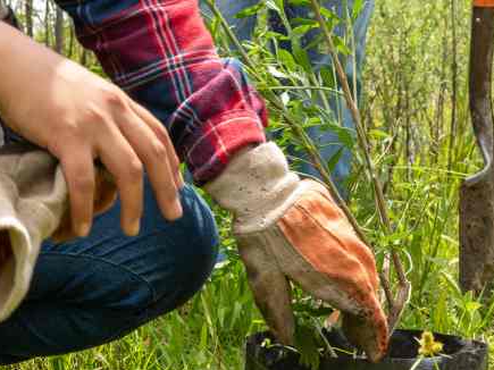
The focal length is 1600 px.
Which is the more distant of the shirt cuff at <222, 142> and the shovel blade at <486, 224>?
I'd go with the shovel blade.
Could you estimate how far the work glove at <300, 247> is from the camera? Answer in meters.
The work glove at <300, 247> sits about 1.408 m away.
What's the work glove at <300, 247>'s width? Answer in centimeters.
Just about 10.2 cm.
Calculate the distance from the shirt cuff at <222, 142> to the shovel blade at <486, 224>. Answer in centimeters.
Somewhere around 72.4 cm.
